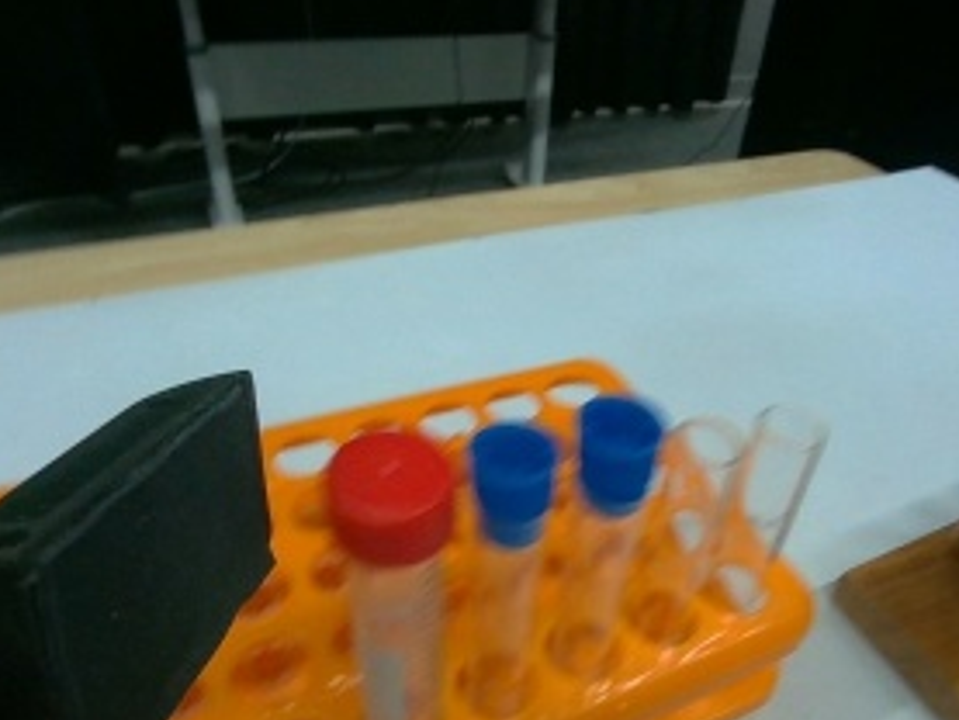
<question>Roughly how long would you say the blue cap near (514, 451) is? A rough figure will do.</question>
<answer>0.02 m.</answer>
